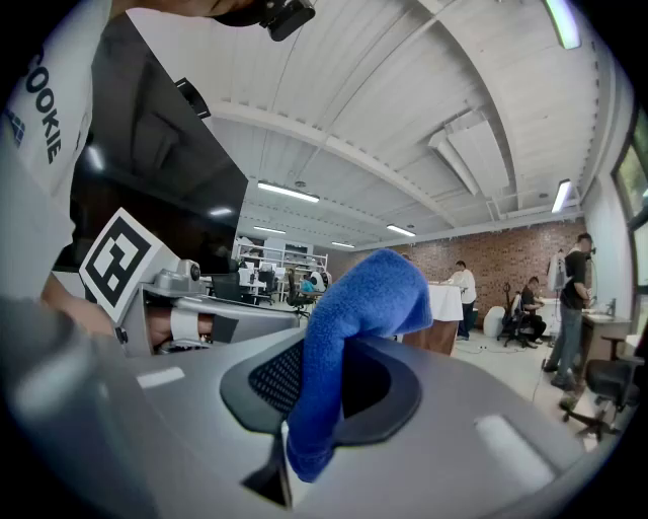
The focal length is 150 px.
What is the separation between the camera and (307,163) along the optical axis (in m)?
2.193

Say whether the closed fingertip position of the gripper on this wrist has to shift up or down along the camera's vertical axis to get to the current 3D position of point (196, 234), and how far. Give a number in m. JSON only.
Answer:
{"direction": "up", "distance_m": 0.157}

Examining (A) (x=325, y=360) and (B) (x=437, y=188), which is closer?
(A) (x=325, y=360)

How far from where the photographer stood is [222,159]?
67.7 centimetres

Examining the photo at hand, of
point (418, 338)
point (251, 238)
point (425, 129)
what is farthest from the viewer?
point (251, 238)

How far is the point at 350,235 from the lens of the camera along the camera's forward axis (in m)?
4.993

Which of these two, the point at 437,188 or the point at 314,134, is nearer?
the point at 314,134

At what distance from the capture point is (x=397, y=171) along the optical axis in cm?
223.6

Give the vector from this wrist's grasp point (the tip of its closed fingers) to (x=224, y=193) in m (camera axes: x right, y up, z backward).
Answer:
(-0.593, 0.423, -0.664)

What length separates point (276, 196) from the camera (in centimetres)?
351.6

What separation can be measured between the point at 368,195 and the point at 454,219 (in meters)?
2.436

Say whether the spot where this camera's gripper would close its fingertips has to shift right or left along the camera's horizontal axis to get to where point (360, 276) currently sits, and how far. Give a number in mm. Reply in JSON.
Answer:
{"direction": "right", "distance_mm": 30}

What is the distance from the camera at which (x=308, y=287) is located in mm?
2858

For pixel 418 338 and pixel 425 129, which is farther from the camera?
pixel 425 129

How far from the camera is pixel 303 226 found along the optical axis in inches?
185.91

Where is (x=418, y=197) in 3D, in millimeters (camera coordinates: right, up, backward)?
(1768, 1111, -2536)

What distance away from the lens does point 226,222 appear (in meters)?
0.834

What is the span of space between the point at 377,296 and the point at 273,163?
2.976 metres

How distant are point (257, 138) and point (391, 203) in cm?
293.3

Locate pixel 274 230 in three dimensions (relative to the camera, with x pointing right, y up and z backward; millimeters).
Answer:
(-1559, 770, -4530)

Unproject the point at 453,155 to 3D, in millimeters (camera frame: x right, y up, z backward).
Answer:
(1521, 1194, -1304)

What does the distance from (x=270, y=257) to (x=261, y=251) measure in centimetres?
36.9

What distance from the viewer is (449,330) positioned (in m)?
0.836

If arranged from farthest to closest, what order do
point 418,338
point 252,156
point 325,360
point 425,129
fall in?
point 252,156 > point 425,129 > point 418,338 > point 325,360

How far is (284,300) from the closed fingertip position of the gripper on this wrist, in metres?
5.001

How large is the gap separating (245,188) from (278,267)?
3839 millimetres

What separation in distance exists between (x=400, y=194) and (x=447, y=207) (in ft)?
4.193
